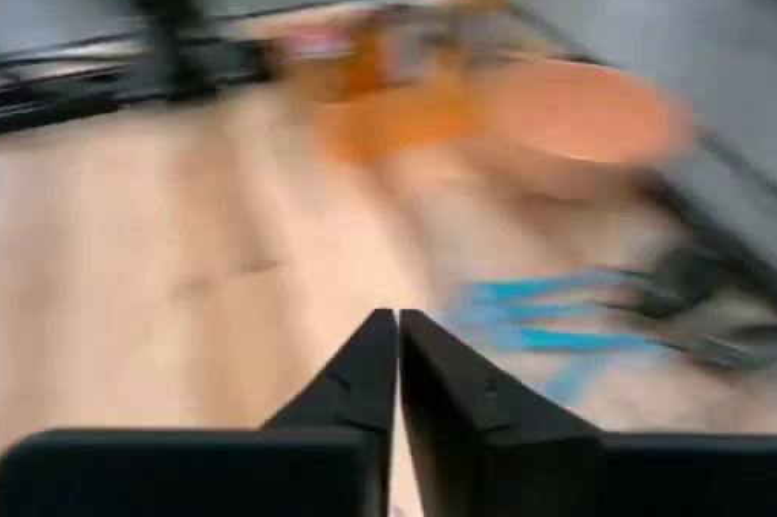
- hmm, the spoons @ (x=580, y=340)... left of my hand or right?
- Right.
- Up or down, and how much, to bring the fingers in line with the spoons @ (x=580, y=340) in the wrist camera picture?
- Down 12.4 cm.
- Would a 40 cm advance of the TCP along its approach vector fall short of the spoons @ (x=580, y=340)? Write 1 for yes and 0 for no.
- 0
